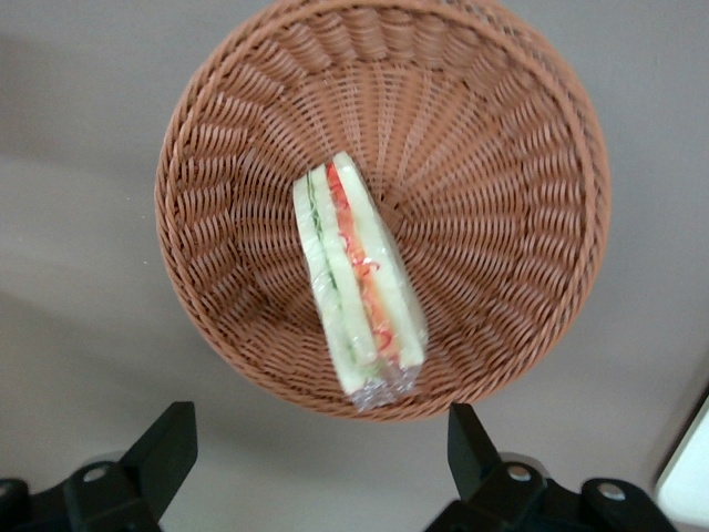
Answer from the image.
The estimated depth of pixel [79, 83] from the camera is 12 in.
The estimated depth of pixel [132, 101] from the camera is 12 in.
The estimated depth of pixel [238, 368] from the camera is 13 in.
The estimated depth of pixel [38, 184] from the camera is 13 in.
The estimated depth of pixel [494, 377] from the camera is 12 in.
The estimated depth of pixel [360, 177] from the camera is 11 in.
